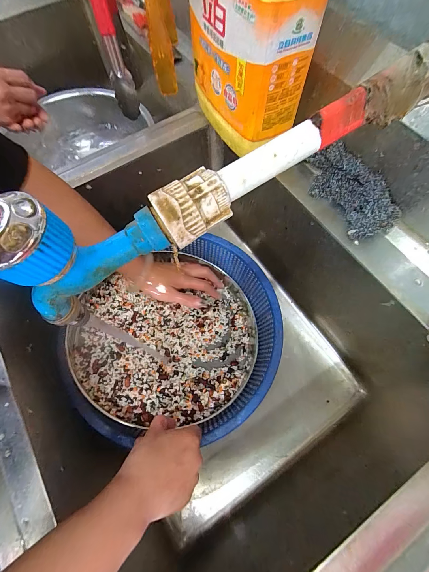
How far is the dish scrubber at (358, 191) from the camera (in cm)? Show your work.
Endpoints: (315, 152), (387, 231)
True size ~ 13.7 cm
Size in pixels = sqrt((387 - 315)**2 + (231 - 152)**2) = 107 px
Focal length ~ 260 px
Distance = focal length * true size / size in pixels = 260 * 13.7 / 107 = 33.3 cm
